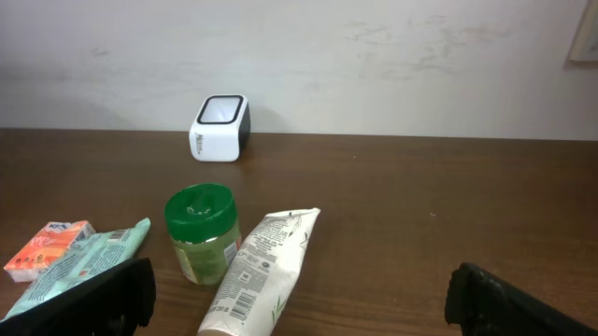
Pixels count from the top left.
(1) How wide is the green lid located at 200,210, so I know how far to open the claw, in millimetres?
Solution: 62
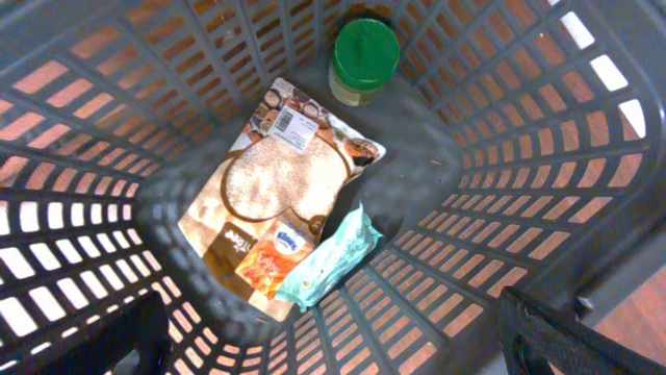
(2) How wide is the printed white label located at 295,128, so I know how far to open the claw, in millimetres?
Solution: 49
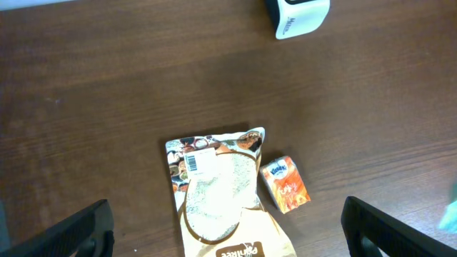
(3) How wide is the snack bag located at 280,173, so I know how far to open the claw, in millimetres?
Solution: 51
